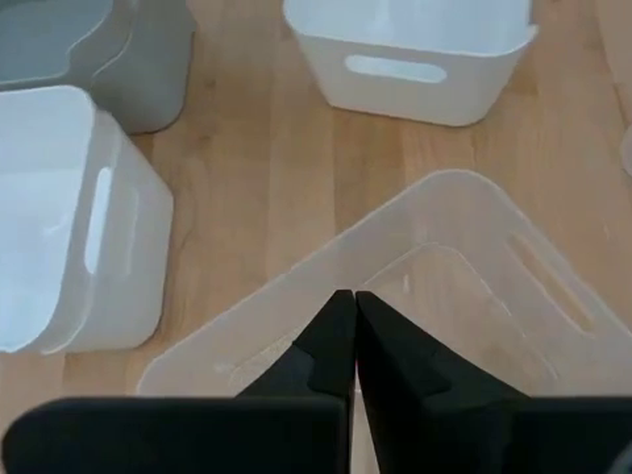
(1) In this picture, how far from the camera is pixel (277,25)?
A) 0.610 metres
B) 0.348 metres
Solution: B
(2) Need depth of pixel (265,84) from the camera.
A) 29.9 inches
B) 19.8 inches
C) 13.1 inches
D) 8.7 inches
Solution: C
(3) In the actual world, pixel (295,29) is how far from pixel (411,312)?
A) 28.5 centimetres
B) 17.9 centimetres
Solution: B
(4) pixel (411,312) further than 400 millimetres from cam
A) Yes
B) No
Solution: B
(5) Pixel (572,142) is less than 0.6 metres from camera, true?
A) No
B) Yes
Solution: B
